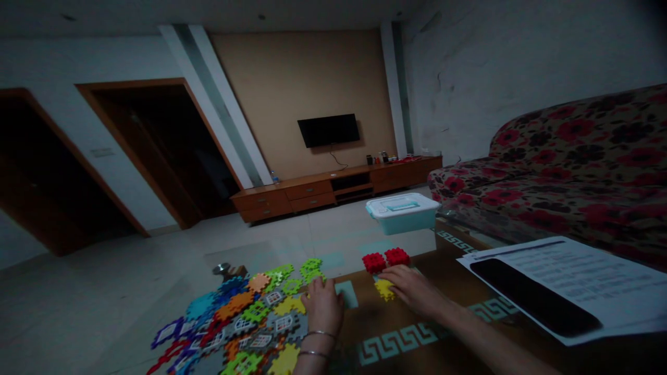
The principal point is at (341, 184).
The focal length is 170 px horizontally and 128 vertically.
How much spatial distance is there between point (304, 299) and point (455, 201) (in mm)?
1176

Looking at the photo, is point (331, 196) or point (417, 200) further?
point (331, 196)

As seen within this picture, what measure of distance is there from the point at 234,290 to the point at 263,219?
157.8 cm

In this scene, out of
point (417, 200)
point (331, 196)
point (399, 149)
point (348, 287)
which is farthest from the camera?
point (399, 149)

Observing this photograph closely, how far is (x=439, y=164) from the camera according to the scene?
236.3cm

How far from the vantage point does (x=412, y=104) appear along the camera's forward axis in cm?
225.6

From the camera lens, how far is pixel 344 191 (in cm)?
202.1

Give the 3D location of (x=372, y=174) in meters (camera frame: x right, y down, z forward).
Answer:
(0.378, -0.162, 2.032)

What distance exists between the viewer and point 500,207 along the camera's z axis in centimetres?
86.6

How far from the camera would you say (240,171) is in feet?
6.677

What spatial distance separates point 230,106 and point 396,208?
2.124m

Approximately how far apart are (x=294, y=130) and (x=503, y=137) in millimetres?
2044

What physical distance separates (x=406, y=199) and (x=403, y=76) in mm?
2420

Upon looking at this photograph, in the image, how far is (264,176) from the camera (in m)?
2.158

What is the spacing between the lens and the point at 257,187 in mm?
2238

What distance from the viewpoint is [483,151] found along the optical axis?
6.074ft

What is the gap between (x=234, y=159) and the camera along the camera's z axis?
1.967 m

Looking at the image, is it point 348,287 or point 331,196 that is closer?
point 348,287

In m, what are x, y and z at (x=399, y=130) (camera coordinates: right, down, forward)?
(0.862, -1.077, 2.476)

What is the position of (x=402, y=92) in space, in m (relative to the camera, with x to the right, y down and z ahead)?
(0.809, -1.636, 2.199)

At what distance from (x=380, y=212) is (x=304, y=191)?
4.591 ft

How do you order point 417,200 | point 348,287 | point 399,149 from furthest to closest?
point 399,149
point 417,200
point 348,287
